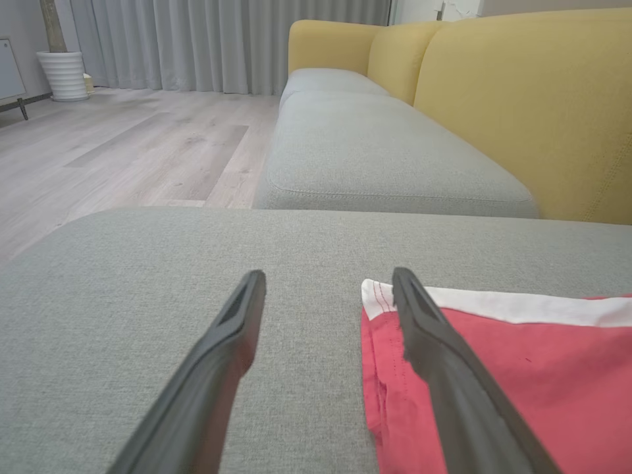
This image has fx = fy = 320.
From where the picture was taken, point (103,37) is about 3.2 meters away.
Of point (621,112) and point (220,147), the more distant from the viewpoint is point (220,147).
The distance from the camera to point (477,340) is 0.2 meters.
